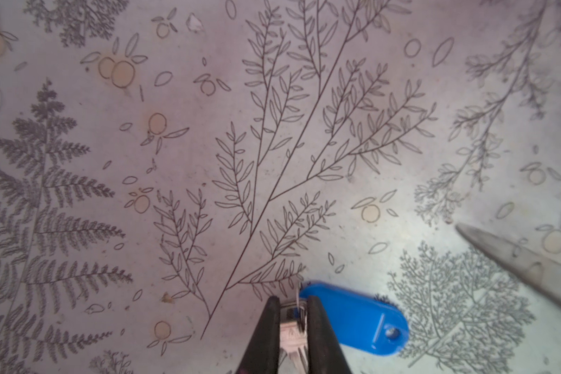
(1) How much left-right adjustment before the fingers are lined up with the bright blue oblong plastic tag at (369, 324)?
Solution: 0.032 meters to the right.
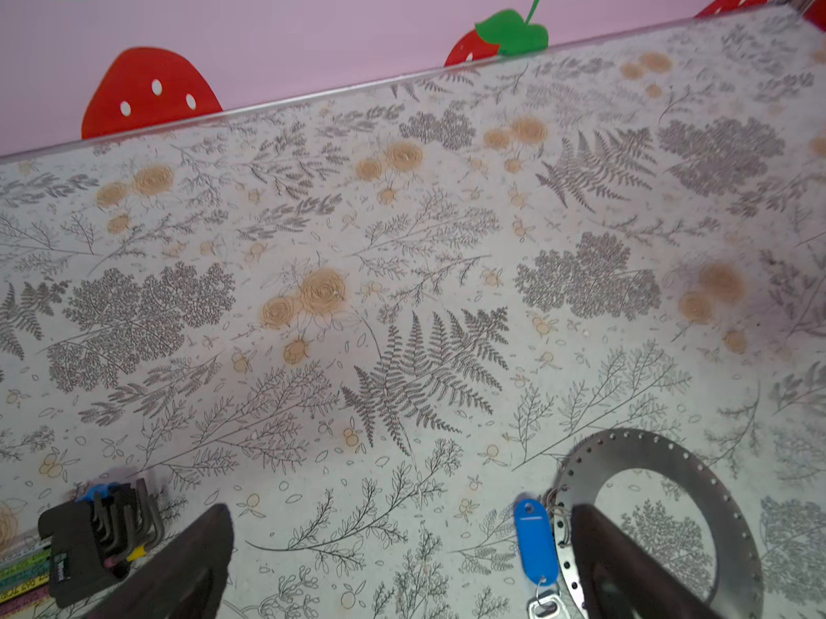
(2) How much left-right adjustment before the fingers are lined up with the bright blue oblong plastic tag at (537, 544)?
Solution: 0.092 meters to the right.
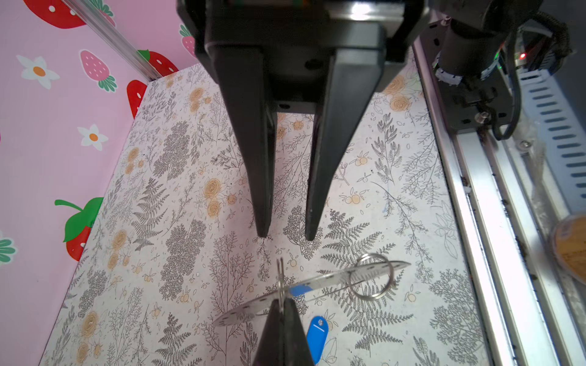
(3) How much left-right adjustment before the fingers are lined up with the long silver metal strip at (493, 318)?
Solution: 0.208 meters to the right.
